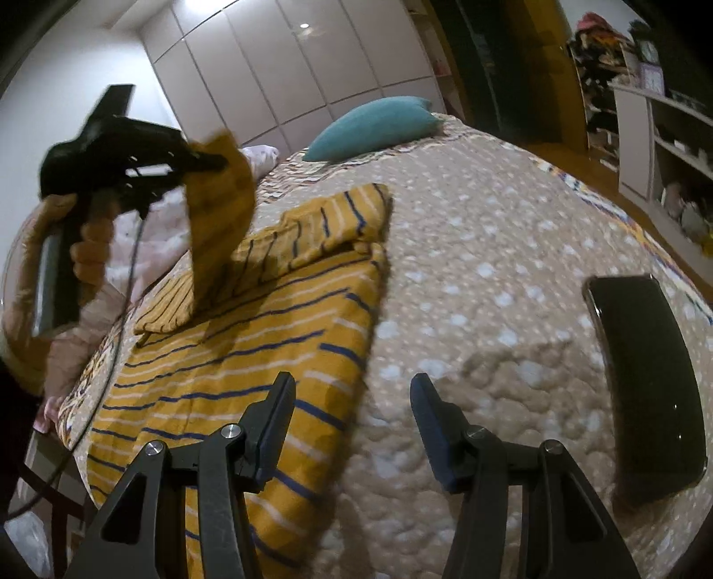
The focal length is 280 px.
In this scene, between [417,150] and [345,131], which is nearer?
[417,150]

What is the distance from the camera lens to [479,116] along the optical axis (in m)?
2.200

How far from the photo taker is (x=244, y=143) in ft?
6.313

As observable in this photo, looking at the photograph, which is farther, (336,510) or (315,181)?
(315,181)

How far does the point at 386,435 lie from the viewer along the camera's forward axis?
0.143 meters

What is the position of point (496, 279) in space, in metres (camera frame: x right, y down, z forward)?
(0.111, -0.022, 0.190)

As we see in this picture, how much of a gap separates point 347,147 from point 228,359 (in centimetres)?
72.3

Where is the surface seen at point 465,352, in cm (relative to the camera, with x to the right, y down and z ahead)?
(7.1, 2.8, 16.0)

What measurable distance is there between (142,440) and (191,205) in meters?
0.229

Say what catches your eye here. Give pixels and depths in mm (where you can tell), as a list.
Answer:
- dotted bedspread (490, 245): 221 mm
- black phone (646, 379)
- sleeve (219, 232): 265 mm

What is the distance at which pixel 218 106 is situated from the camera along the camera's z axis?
1656 millimetres

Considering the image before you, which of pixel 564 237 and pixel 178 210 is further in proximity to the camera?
pixel 178 210

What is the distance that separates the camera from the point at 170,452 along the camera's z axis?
6.5 cm

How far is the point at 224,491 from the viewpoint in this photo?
52mm

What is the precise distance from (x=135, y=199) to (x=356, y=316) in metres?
0.248

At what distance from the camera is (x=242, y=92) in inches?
62.50

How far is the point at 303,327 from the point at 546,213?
27.1cm

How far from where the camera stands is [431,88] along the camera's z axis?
5.016ft
